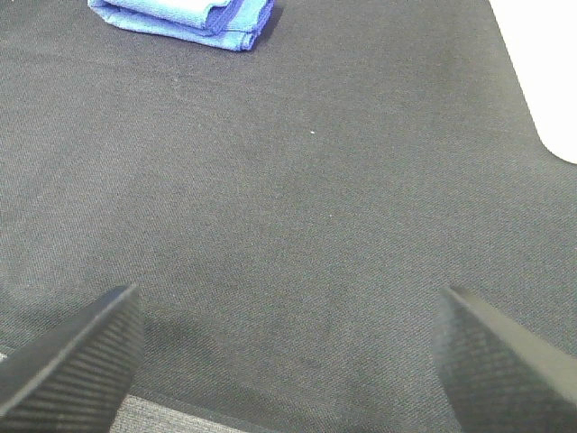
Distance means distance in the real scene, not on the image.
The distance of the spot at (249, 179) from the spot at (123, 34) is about 9.2 in.
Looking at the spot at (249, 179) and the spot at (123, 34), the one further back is the spot at (123, 34).
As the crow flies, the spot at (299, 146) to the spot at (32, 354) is 13.5 in.
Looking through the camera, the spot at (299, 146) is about 16.2 in away.
